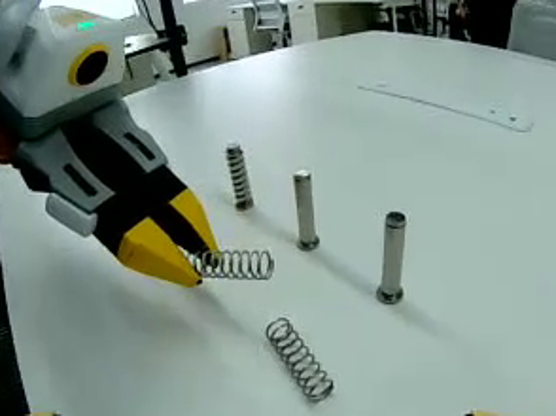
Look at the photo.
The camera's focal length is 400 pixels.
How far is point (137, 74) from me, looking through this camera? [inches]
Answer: 105.0 in
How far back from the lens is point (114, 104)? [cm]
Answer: 24.5 cm
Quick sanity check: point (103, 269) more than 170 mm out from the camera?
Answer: Yep
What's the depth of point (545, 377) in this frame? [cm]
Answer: 16.6 cm
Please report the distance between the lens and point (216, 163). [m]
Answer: 0.440 m
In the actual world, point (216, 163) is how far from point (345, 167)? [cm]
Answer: 14.3 cm
